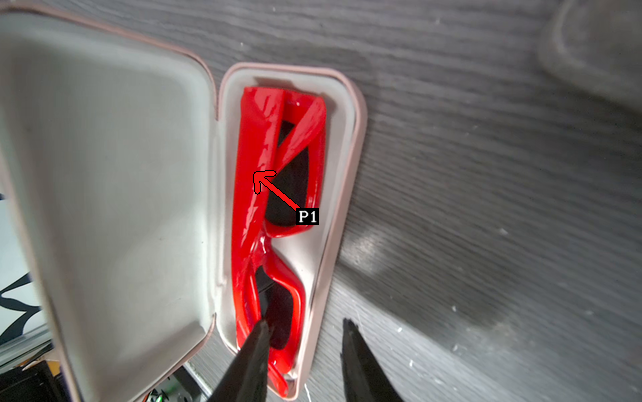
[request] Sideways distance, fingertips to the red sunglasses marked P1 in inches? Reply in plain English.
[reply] Should be 0.9 inches to the left.
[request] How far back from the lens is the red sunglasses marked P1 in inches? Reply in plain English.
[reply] Maybe 3.5 inches.
